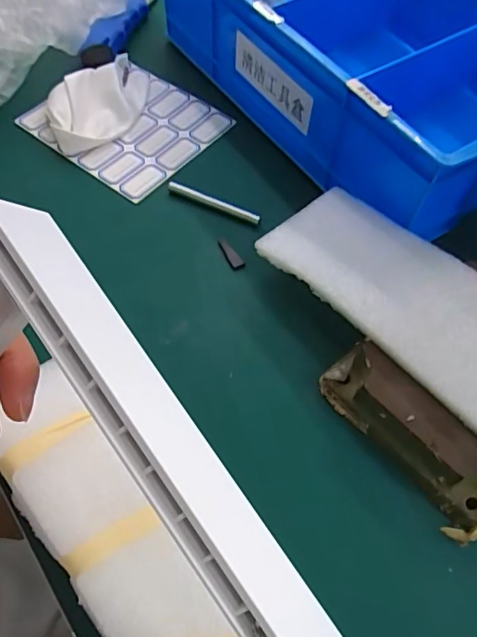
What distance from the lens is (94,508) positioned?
0.704 feet

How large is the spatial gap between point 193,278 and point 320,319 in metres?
0.098

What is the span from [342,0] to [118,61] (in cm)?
21.5

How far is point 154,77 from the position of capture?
0.476 m

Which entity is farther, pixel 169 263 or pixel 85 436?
pixel 169 263

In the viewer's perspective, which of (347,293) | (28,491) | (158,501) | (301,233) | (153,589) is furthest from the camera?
(301,233)

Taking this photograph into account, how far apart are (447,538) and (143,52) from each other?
0.493 m

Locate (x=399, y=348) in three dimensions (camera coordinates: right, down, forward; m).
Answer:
(0.093, 0.022, 0.280)

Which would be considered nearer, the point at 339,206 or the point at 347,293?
the point at 347,293

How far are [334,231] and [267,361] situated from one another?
9.8 cm

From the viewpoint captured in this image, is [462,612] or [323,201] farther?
[323,201]

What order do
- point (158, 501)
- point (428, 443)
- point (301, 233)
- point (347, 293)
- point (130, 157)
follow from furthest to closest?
point (130, 157), point (301, 233), point (347, 293), point (428, 443), point (158, 501)

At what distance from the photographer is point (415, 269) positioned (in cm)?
31.5

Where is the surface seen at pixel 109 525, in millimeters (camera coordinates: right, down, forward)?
(-64, 102, 209)

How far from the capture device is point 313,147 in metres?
0.392

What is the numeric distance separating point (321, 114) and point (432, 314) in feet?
0.559

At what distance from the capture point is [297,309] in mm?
337

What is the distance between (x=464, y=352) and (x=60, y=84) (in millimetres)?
390

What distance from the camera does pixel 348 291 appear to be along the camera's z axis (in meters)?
0.303

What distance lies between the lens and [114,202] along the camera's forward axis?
1.289 feet

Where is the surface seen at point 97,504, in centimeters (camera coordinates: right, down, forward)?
(-7.1, 9.5, 21.6)

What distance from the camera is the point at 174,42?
0.501m

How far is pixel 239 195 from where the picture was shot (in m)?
0.397
